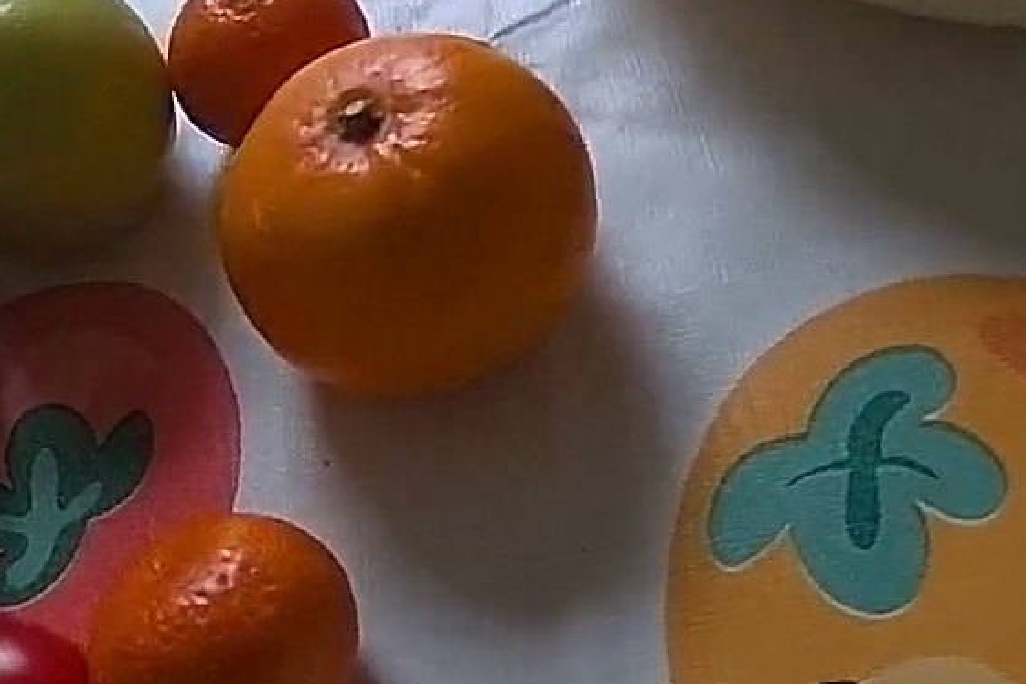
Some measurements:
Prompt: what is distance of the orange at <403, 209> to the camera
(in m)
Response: 0.191 meters

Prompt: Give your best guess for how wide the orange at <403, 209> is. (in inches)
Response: 2.2 inches

